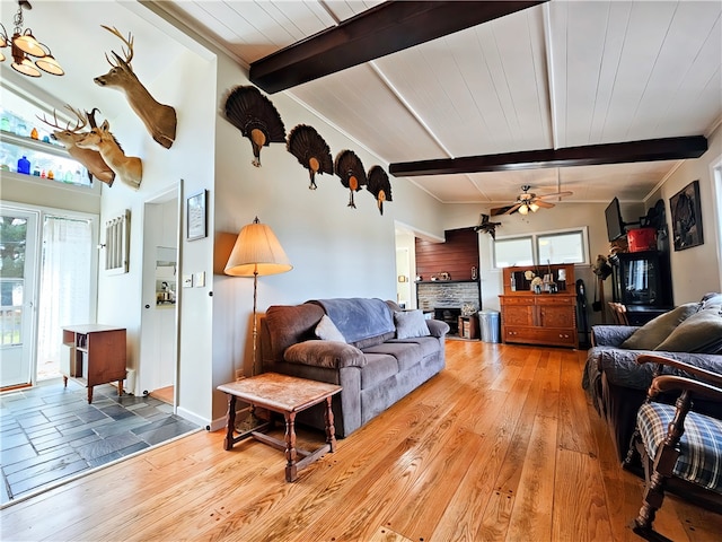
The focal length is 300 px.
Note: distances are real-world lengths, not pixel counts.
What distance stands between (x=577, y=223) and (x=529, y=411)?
15.4 ft

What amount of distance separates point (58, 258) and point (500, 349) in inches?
270

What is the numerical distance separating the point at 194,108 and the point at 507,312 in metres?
5.90

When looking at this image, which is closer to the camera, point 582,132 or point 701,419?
point 701,419

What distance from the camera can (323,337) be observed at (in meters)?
2.71

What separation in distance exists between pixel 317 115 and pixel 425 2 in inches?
76.2

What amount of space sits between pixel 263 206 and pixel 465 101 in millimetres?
2180

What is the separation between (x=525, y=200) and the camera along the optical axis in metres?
5.04

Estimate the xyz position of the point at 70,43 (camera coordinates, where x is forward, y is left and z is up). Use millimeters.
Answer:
(2920, 2802, 2193)

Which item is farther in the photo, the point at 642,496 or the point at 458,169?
the point at 458,169

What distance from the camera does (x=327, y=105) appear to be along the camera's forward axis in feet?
11.0

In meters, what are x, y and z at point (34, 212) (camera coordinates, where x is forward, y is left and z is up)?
(3.82, 4.13, 0.73)

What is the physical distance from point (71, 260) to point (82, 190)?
3.21 feet

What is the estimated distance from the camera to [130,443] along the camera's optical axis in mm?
2234

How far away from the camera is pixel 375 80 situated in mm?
2783

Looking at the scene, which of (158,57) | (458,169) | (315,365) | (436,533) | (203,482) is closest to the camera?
(436,533)

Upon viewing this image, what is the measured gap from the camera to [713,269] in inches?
121

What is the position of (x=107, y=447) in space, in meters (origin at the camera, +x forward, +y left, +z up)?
(2.17, 1.81, -1.26)

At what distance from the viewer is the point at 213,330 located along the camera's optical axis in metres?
2.42

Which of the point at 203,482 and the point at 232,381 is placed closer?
the point at 203,482

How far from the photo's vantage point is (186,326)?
2.68 metres

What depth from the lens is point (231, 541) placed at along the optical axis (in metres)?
1.33

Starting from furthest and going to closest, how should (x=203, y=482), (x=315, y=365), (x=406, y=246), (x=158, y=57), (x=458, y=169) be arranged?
(x=406, y=246) → (x=458, y=169) → (x=158, y=57) → (x=315, y=365) → (x=203, y=482)
